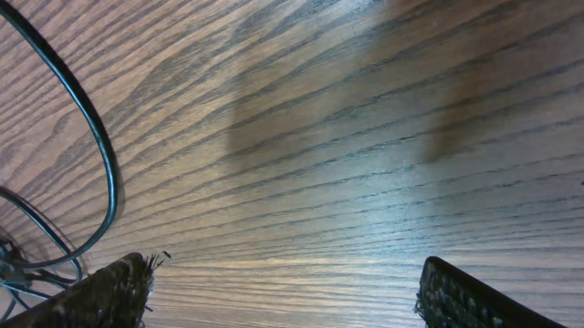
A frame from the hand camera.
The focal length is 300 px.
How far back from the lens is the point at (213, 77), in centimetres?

Maybe 11.9 cm.

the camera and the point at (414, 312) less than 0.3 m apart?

Yes

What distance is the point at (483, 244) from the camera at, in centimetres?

About 12.4 cm.

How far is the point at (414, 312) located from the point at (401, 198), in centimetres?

Around 8.1 cm.

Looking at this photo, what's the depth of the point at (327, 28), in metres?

Estimated at 0.096 m.

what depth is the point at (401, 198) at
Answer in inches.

Estimated at 4.9 in.

